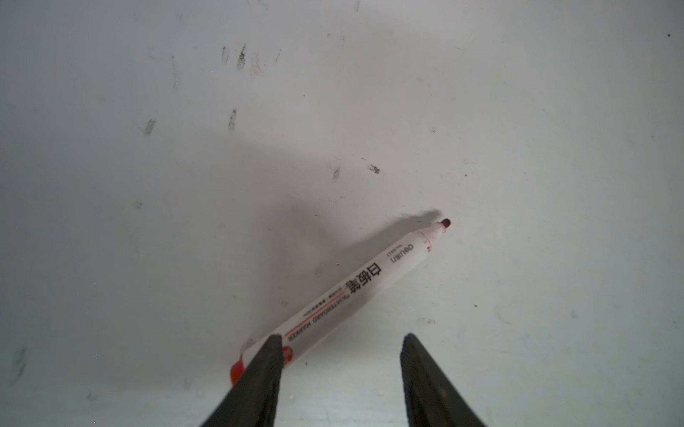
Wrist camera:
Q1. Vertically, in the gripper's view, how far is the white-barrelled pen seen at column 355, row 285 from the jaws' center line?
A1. up: 0.2 inches

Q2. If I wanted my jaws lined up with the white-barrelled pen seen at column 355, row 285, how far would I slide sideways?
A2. right: 0.3 inches

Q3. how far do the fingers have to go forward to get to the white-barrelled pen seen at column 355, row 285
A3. 1.1 inches

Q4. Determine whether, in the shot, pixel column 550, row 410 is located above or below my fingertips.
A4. below

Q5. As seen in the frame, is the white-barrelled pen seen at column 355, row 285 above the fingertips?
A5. yes

